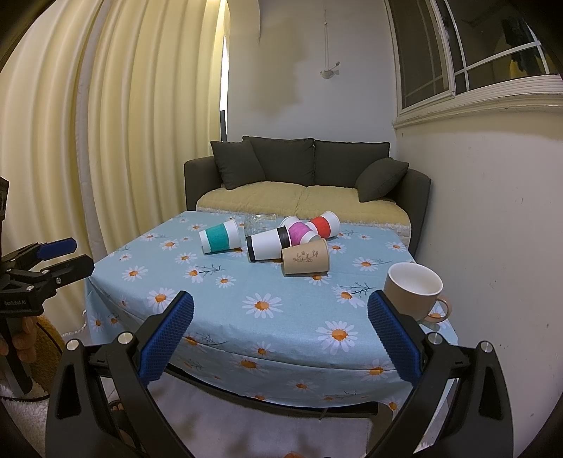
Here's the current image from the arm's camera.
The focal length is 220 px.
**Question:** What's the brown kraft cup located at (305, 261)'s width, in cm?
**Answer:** It's about 5.8cm across.

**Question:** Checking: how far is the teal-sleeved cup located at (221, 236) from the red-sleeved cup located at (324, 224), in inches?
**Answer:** About 10.4in apart.

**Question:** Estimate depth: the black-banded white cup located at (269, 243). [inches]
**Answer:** Depth: 18.1in.

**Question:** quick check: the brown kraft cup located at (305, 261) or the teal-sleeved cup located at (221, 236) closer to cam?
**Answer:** Looks like the brown kraft cup.

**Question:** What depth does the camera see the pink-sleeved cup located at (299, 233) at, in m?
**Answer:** 0.505m or so.

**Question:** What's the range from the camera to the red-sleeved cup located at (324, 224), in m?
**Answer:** Somewhere near 0.561m.

